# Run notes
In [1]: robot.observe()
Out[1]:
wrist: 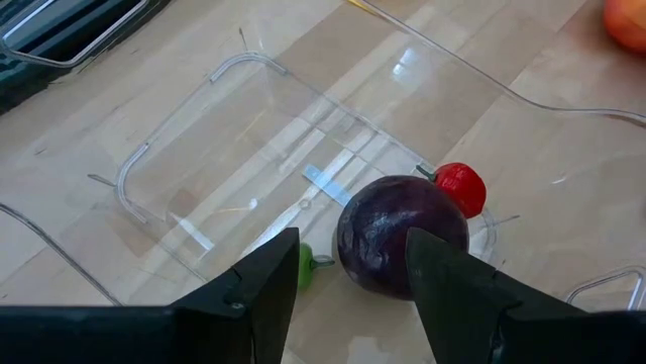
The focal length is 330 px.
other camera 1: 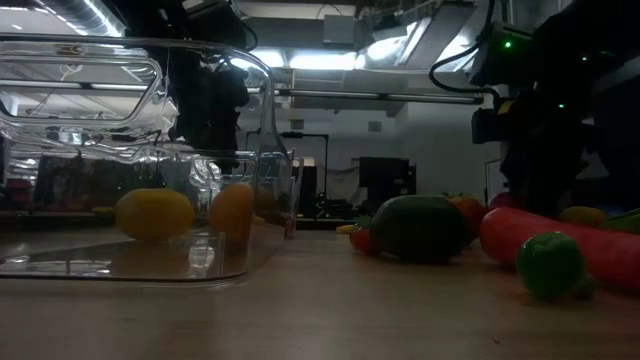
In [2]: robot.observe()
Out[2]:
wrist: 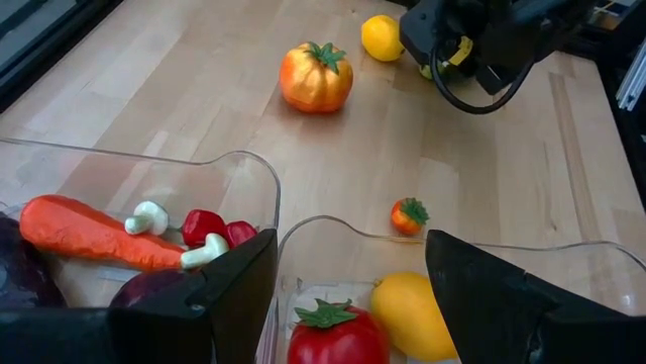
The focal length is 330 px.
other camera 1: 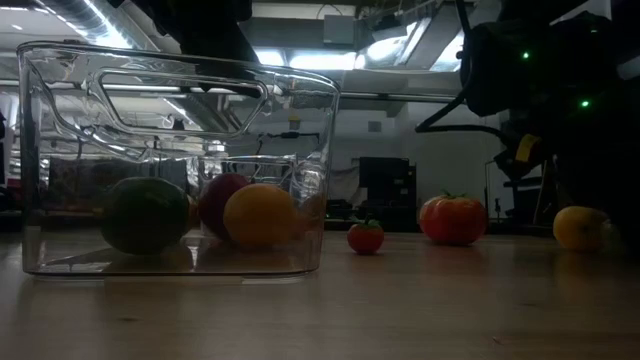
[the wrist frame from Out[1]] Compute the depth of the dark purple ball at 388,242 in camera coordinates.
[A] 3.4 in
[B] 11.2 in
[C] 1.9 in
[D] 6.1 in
D
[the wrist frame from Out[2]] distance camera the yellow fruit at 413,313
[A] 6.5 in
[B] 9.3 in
B
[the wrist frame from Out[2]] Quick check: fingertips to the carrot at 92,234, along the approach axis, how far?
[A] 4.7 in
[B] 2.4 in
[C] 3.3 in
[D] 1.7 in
A
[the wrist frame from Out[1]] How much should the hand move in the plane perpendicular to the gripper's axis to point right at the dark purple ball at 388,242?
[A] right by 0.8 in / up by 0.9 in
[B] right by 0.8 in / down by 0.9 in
B
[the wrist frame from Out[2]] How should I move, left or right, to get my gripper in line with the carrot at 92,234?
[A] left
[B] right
A
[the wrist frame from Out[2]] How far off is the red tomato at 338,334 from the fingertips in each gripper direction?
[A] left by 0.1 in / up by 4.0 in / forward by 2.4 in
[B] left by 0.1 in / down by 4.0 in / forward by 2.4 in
B
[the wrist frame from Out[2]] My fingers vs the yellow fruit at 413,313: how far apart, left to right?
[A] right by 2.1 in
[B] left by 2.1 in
A
